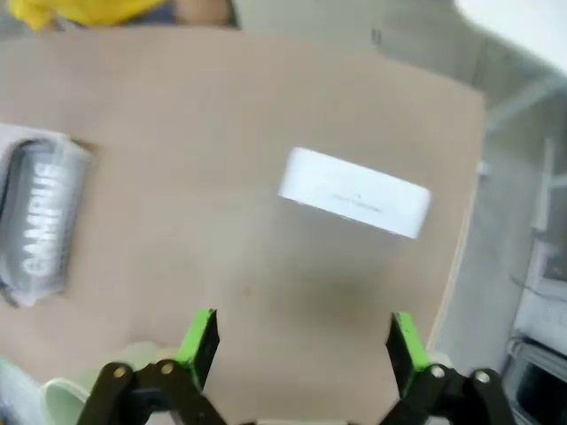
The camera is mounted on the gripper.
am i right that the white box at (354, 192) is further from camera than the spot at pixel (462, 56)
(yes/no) No
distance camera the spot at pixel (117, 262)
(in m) Maybe 0.362 m.
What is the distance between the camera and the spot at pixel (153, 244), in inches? 14.2 in or so.
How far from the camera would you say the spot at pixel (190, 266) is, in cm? It's about 35.4 cm away.
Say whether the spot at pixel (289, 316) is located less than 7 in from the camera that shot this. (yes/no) No
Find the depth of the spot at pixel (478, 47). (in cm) That's 116.0 cm.
